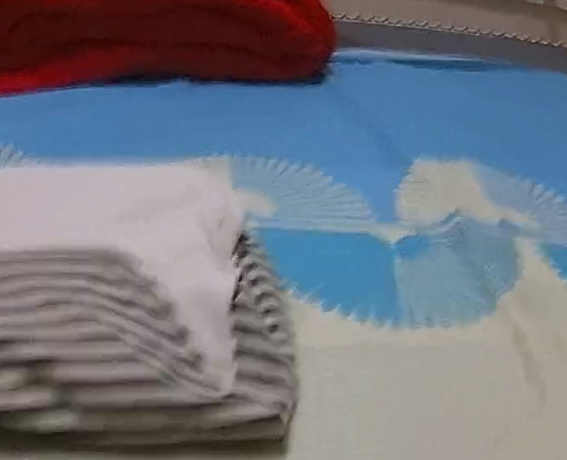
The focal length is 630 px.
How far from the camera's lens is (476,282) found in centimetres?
54.5

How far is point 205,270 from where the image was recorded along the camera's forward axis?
1.452ft

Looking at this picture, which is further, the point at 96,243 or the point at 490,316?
the point at 490,316

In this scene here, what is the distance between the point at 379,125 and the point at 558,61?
716 mm

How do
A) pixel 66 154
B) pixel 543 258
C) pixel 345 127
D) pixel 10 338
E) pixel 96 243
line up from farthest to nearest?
pixel 345 127, pixel 66 154, pixel 543 258, pixel 96 243, pixel 10 338

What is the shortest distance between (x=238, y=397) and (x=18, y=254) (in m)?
0.184

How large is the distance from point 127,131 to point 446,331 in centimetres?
49.7

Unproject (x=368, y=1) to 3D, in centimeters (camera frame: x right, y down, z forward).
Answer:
(20.6, -53.7, 140.8)

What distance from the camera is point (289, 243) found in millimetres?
582

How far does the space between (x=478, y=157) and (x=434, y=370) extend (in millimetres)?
422

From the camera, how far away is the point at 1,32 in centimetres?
87.3

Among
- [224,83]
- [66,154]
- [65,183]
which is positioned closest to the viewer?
[65,183]

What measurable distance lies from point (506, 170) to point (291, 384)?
48.9cm

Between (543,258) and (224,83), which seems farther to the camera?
(224,83)

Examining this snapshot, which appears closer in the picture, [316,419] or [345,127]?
[316,419]

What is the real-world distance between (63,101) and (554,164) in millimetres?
696

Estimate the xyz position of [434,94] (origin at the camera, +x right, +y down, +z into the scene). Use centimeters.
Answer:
(24.6, -22.4, 99.5)

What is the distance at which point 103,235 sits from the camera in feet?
1.438

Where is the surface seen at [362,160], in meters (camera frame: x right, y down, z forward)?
(0.095, -0.084, 0.753)

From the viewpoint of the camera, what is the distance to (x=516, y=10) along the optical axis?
1420mm

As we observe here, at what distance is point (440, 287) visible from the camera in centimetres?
53.3

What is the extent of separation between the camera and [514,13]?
1.421 m

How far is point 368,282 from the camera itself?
1.746 feet
